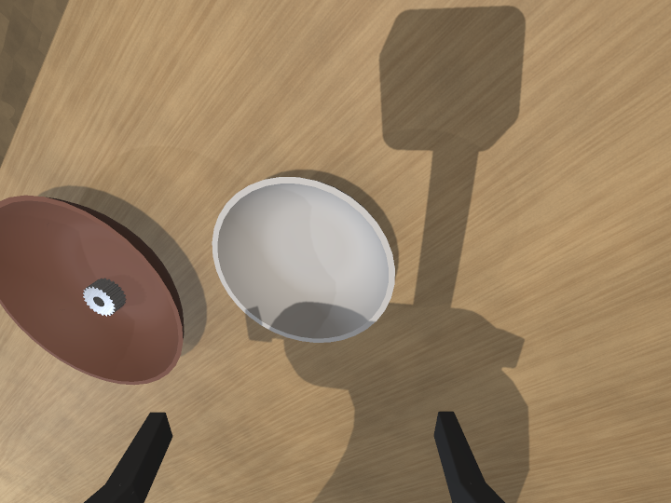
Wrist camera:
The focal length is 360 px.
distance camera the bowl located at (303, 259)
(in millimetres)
209 mm.
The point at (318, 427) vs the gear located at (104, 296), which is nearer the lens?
The gear located at (104, 296).
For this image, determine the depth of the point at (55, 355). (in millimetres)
259 mm.
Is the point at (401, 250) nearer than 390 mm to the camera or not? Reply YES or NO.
YES.
